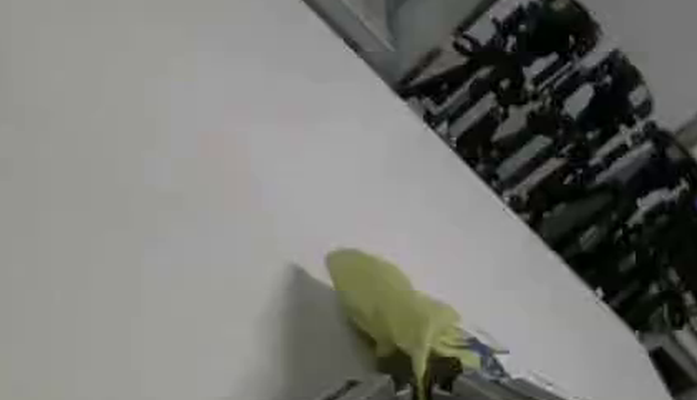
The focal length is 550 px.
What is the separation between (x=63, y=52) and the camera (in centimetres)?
23.7

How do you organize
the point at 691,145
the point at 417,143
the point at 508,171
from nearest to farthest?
the point at 417,143 → the point at 508,171 → the point at 691,145

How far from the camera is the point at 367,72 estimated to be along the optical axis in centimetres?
58.2

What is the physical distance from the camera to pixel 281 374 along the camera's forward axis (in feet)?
0.684

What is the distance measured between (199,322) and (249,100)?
17.5cm

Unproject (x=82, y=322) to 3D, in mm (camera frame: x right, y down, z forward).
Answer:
(-78, 36, 163)

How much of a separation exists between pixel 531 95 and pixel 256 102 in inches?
35.23

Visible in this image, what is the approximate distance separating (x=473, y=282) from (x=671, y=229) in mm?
1390

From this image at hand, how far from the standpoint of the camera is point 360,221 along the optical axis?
1.138 feet

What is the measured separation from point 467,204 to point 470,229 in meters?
0.049

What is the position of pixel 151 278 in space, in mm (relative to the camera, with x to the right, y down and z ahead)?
(-68, 27, 193)

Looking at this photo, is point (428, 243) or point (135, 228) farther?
point (428, 243)

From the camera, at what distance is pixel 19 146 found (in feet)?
0.618

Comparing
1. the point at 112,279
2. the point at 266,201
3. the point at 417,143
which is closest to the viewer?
the point at 112,279

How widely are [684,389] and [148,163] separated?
7.564 feet

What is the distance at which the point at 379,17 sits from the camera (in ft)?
3.722

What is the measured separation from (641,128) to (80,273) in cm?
165.2

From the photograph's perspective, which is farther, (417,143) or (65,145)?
(417,143)

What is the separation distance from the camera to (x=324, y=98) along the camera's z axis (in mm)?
437

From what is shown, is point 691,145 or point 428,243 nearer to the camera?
point 428,243

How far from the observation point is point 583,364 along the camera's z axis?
0.520 m

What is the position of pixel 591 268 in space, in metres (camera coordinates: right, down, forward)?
(0.687, 0.192, 1.493)

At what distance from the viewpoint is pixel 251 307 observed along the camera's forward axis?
0.221 meters
